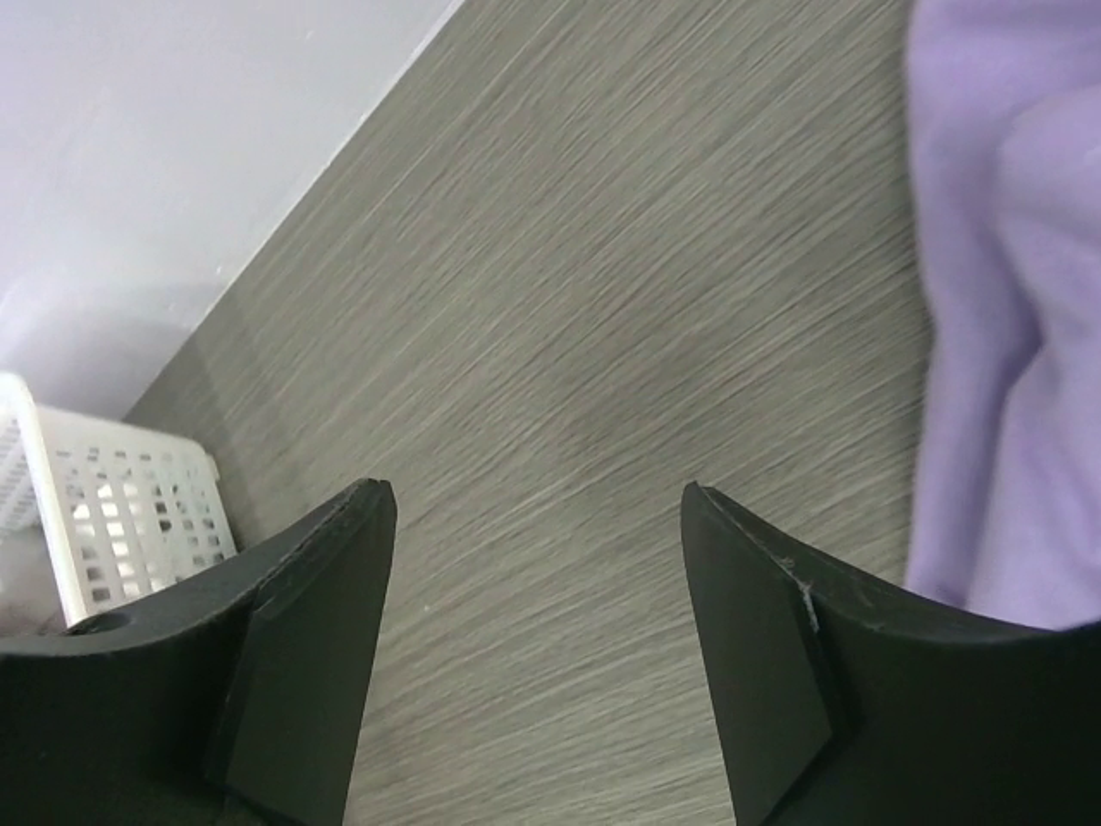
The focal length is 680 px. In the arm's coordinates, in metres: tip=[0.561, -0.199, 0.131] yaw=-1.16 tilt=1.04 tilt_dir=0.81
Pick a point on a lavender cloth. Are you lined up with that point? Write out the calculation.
Lavender cloth: at (1003, 69)
Going straight down, the gripper lands at: (713, 478)
Offset right in the picture ≈ 0.090 m
Offset up in the picture ≈ 0.111 m
Picture right, in the arm's axes = (cos(yaw), sin(yaw)) = (cos(-1.16), sin(-1.16)) = (0.399, -0.917)
Picture up, in the arm's axes = (-sin(yaw), cos(yaw)) = (0.917, 0.399)
Move = offset right × picture right + offset up × picture up = 0.090 × (0.399, -0.917) + 0.111 × (0.917, 0.399) = (0.138, -0.038) m
Goal = tip + move = (0.561, -0.199) + (0.138, -0.038) = (0.699, -0.237) m
Distance to move = √(0.138² + (-0.038)²) = 0.143 m
Lined up (within 0.02 m)? 0.143 ≥ 0.02, so no
